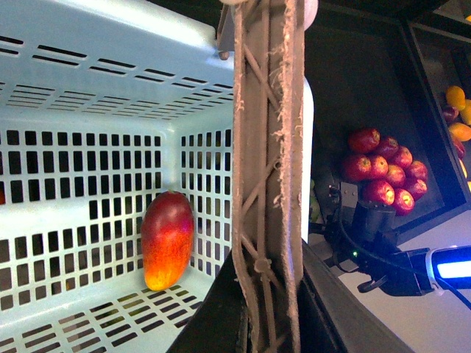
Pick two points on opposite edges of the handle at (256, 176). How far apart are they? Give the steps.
Real size: about 1.7 cm
Edge pixels: (232, 176), (302, 176)
Size in the image = 302 - 232 = 70 px
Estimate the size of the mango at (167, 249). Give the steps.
Real size: about 11.4 cm
Edge pixels: (167, 191), (167, 288)
Size in the image = 288 - 191 = 97 px
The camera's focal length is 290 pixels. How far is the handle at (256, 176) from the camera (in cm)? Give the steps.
Depth = focal length * real size / size in the image = 290 * 1.7 / 70 = 7.0 cm
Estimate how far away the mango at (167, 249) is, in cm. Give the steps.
Depth = focal length * real size / size in the image = 290 * 11.4 / 97 = 34.1 cm
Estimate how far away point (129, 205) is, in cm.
35.3
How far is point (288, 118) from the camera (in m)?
0.068
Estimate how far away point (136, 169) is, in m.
0.356
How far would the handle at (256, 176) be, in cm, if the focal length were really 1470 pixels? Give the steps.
Depth = focal length * real size / size in the image = 1470 * 1.7 / 70 = 35.7 cm
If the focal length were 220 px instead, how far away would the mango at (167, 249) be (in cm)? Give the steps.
Depth = focal length * real size / size in the image = 220 * 11.4 / 97 = 25.9 cm
